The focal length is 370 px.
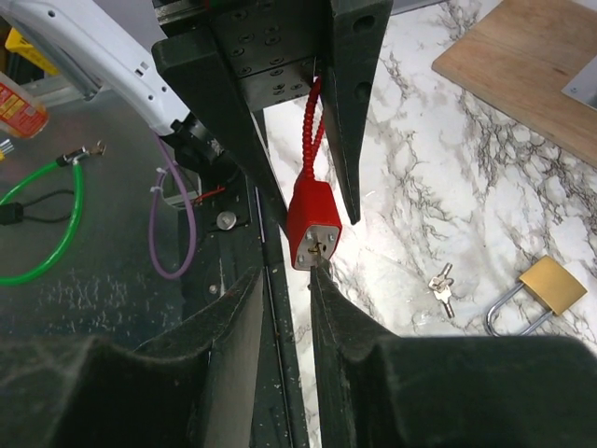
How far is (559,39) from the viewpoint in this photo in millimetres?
541

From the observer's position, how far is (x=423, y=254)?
1.547 ft

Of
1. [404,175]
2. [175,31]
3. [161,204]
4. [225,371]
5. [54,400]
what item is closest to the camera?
[54,400]

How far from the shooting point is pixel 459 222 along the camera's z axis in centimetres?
47.9

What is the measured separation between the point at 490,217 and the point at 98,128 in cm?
66.9

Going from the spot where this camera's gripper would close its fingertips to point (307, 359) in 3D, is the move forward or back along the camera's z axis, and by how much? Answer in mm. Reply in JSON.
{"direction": "forward", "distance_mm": 301}

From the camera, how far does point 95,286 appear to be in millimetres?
544

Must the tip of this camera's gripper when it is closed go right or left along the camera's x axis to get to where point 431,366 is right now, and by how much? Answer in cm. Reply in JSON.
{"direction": "right", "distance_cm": 1.8}

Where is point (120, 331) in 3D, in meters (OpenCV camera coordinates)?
(-0.252, 0.148, 0.509)

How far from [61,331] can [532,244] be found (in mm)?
654

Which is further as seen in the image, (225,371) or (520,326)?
(520,326)

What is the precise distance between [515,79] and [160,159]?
563mm

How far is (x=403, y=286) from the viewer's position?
46.2cm

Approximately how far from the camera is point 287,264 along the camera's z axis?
50.3cm

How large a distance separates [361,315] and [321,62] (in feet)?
0.405

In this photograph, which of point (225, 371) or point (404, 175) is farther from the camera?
point (404, 175)

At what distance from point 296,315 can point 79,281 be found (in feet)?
1.120

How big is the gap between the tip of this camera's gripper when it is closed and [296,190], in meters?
0.047

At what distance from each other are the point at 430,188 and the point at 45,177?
64.8 cm

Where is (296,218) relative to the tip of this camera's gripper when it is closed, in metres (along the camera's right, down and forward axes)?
(0.004, -0.023, 0.022)

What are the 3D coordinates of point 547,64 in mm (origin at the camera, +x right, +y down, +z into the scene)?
(359, -235, 528)

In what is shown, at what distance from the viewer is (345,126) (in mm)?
165

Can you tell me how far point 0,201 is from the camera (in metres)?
0.641

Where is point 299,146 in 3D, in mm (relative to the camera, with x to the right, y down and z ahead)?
(-2, -124, 571)

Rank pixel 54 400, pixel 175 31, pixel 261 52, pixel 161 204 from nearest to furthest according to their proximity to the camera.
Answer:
1. pixel 54 400
2. pixel 175 31
3. pixel 261 52
4. pixel 161 204

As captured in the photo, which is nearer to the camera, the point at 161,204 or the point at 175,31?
the point at 175,31

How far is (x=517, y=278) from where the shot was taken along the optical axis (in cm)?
44.0
